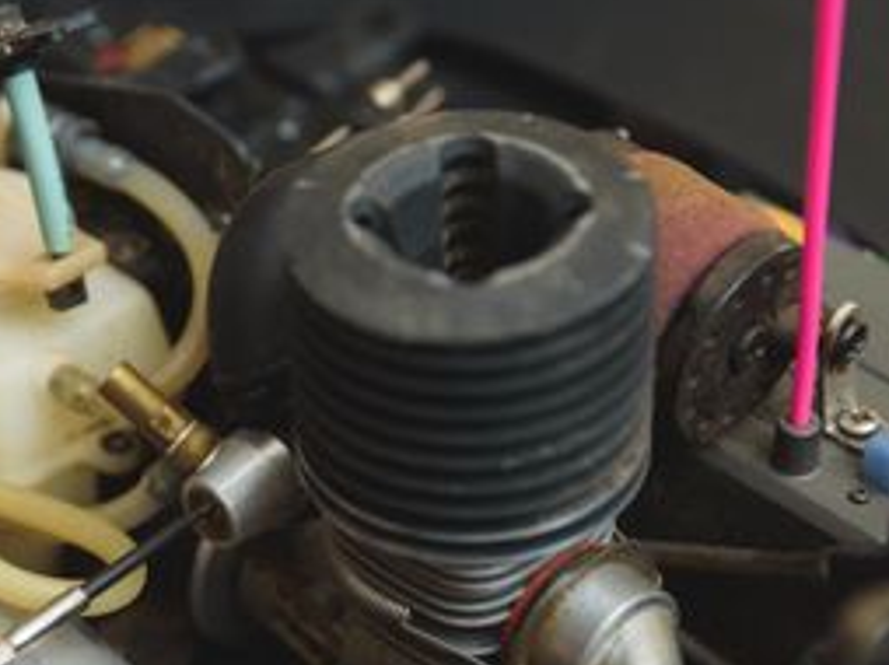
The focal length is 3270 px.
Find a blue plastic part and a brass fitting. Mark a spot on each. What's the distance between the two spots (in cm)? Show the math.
Blue plastic part: pixel (40, 162), depth ≈ 39.9 cm
Brass fitting: pixel (159, 418), depth ≈ 39.5 cm
Offset in the image plane ≈ 3.5 cm
Depth offset = 39.9 - 39.5 = 0.4 cm
Total distance = √(offset in the image plane² + depth offset²) = √(3.5² + 0.4²) = 3.5 cm
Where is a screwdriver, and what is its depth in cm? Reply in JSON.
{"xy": [33, 631], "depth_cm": 38.4}
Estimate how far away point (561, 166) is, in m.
0.353
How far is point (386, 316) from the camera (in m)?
0.340
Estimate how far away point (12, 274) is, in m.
0.410
